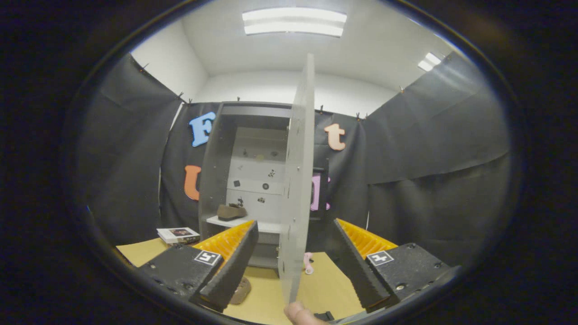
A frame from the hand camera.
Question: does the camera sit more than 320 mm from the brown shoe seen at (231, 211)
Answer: yes

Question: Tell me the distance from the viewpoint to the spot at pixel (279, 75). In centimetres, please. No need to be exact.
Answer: 168 cm.

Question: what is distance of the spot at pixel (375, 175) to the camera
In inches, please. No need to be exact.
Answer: 39 in from the camera.

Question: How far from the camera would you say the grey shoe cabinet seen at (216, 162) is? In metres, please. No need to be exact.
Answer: The camera is 0.64 m from the grey shoe cabinet seen at (216, 162).

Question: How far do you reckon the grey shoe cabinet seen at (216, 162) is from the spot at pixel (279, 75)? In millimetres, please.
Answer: Roughly 1774 mm.

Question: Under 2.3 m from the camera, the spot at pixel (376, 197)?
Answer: yes

